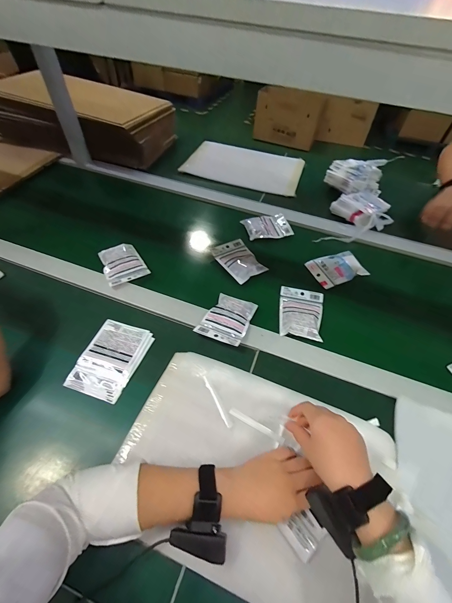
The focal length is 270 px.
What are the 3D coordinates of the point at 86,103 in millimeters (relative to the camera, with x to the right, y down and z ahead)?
(-451, -640, 867)

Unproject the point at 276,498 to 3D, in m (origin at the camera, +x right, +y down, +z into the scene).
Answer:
(0.065, 0.254, 0.347)

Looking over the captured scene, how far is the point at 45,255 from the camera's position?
2.531ft

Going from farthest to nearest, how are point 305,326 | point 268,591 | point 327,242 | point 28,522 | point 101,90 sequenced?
point 101,90, point 327,242, point 305,326, point 268,591, point 28,522

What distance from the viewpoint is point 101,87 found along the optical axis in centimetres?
88.3

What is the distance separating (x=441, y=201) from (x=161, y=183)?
886mm

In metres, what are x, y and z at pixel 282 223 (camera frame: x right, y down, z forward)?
(0.164, -0.227, 0.782)

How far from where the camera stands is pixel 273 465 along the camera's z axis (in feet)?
1.218

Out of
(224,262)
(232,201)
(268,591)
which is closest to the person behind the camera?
(268,591)

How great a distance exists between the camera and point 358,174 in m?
0.832

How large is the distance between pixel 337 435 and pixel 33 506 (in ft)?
1.218

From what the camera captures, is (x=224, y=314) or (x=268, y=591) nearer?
(x=268, y=591)

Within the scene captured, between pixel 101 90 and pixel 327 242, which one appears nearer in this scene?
pixel 327 242

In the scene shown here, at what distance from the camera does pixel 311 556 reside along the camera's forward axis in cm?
35.2

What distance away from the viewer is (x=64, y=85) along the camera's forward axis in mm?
770

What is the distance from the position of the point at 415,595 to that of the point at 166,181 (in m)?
1.138

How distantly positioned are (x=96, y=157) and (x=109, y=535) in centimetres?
101.4

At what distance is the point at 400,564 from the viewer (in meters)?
0.252

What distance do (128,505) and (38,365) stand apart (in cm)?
34.9

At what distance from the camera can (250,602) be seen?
13.16 inches

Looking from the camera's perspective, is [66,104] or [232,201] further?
[232,201]

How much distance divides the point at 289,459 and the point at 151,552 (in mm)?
216

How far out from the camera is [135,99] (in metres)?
1.009
